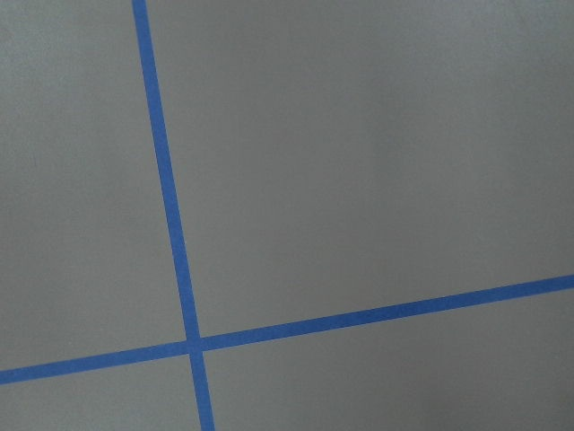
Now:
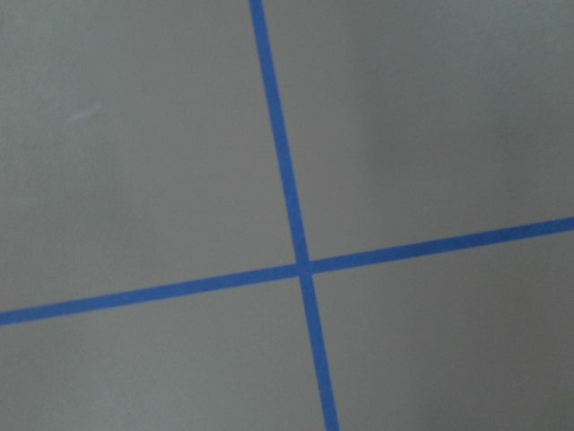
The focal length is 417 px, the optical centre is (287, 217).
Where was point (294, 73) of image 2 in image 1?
[186, 150]
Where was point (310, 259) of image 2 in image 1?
[201, 336]
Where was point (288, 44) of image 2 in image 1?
[180, 121]
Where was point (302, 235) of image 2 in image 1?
[193, 313]
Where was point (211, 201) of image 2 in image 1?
[101, 278]
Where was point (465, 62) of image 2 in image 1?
[356, 141]
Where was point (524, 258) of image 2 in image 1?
[412, 335]
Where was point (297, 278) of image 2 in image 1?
[187, 356]
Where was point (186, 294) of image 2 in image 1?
[77, 372]
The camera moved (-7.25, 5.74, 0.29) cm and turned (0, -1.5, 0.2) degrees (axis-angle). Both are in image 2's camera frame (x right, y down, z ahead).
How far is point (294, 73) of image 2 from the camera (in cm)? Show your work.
Match in image 1: (186, 150)
Lens distortion: small
Corrected for the turn = (186, 150) rotated by (0, 1.5, -0.2) degrees = (197, 151)
Disparity in x = 197 - 294 = -97 px
Pixels from centre = 197 - 287 = -90 px
Depth = (focal length · move right - pixels from centre · move ahead) / disparity = (417 · (-7.25) - (-90) · 0.29) / (-97) = (-3023.25 - (-26.1)) / (-97) = -2997.15 / (-97) = 30.9 cm
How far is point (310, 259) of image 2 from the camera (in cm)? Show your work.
Match in image 1: (201, 336)
Lens distortion: small
Corrected for the turn = (201, 336) rotated by (0, 1.5, -0.2) degrees = (213, 336)
Disparity in x = 213 - 310 = -97 px
Pixels from centre = 213 - 287 = -74 px
Depth = (focal length · move right - pixels from centre · move ahead) / disparity = (417 · (-7.25) - (-74) · 0.29) / (-97) = (-3023.25 - (-21.46)) / (-97) = -3001.79 / (-97) = 30.9 cm
